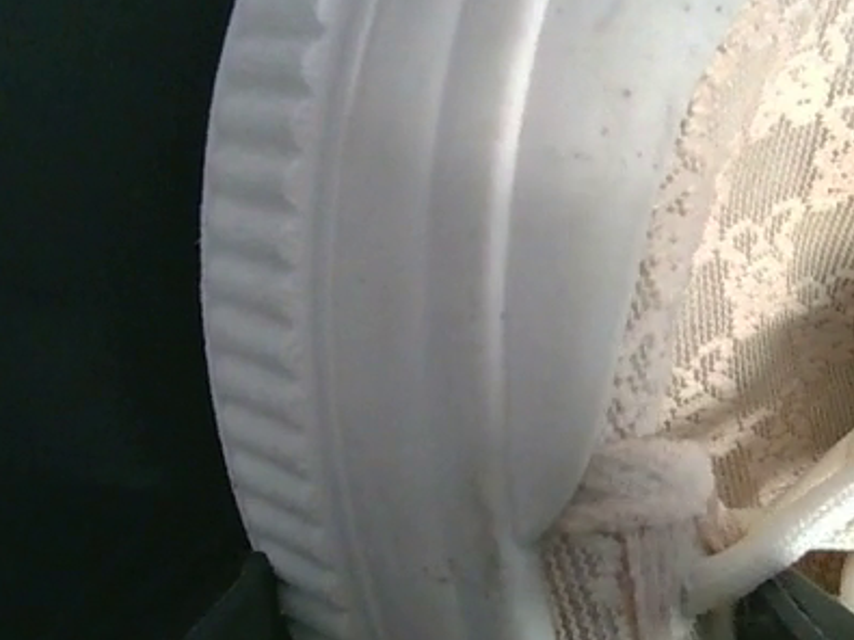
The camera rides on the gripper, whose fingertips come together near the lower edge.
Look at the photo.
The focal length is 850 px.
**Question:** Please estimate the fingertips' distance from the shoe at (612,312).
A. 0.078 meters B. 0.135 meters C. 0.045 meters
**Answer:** C

